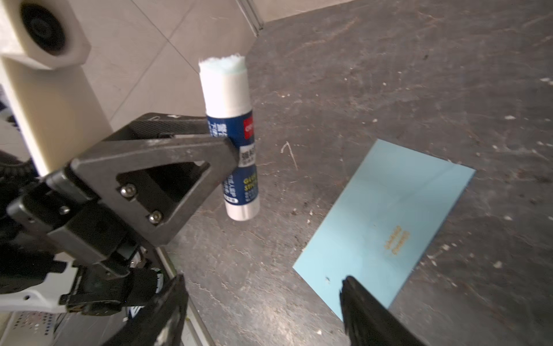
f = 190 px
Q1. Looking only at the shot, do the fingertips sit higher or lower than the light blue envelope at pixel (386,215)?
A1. Lower

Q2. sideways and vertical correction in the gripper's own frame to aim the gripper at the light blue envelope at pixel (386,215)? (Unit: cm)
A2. Right 15.8 centimetres, down 6.8 centimetres

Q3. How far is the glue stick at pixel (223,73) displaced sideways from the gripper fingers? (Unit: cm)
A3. Left 1.8 centimetres

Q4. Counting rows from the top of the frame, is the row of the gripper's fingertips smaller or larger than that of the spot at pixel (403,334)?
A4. Smaller

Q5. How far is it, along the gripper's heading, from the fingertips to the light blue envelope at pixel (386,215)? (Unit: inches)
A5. 5.3 inches

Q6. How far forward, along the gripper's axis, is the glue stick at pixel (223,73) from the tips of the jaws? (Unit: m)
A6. 0.038 metres

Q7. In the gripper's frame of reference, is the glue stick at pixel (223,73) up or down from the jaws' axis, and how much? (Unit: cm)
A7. Up 8.6 centimetres

